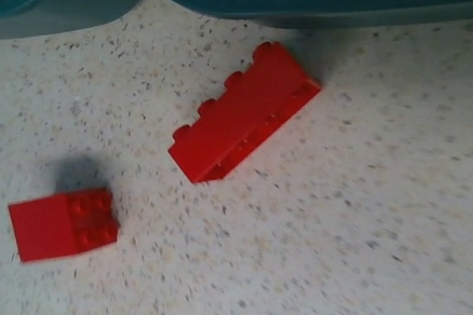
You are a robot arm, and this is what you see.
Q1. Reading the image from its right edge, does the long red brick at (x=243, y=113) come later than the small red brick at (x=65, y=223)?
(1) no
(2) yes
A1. (1)

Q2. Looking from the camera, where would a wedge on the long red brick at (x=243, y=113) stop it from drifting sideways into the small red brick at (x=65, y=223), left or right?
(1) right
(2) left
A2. (2)

